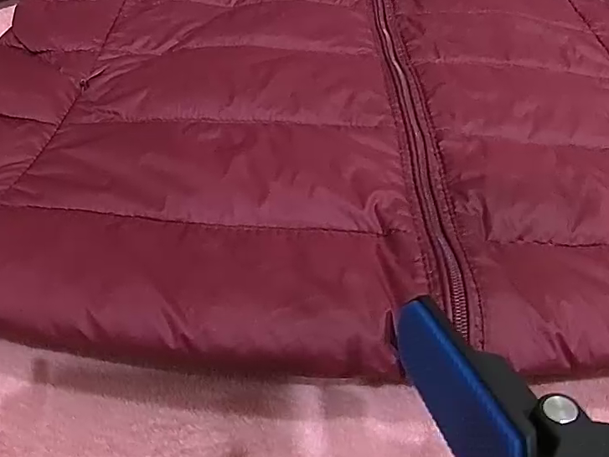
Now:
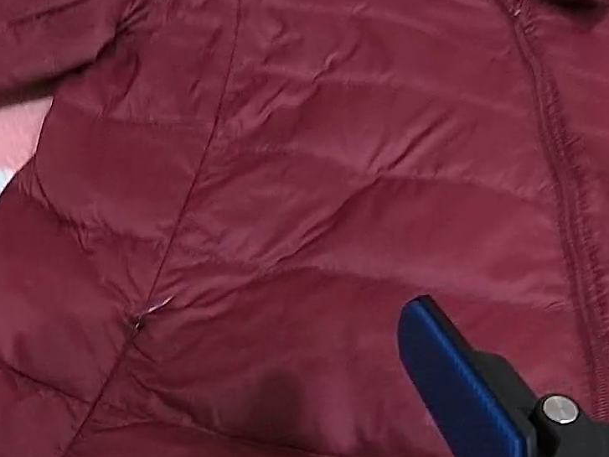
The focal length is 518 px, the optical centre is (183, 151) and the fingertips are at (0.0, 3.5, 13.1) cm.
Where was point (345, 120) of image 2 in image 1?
out of view
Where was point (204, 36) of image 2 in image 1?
out of view
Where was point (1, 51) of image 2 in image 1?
out of view
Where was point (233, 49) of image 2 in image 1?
out of view
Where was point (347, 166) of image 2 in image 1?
[212, 2]
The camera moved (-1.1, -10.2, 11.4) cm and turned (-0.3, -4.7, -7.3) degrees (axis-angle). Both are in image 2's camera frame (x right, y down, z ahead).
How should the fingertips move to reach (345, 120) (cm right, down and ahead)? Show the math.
Match in image 1: out of view, so can't triangulate
Estimated depth ≈ 23.0 cm
Right of the camera ≈ 7.5 cm
Down from the camera ≈ -1.4 cm
Offset = (right, down, depth) - fingertips = (7.5, -1.4, 23.0) - (0.0, 3.5, 13.1) = (7.5, -4.9, 9.9) cm
Between the fingers? no
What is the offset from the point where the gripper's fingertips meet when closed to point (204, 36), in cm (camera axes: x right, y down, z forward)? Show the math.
Match in image 1: out of view, so can't triangulate
Estimated depth ≈ 27.6 cm
Right of the camera = (x - centre x) · depth / focal length = (204 - 183) · 27.6 / 518 = 1.1 cm
Down from the camera = (y - centre y) · depth / focal length = (36 - 151) · 27.6 / 518 = -6.1 cm
Offset = (right, down, depth) - fingertips = (1.1, -6.1, 27.6) - (0.0, 3.5, 13.1) = (1.1, -9.6, 14.5) cm
Between the fingers? no
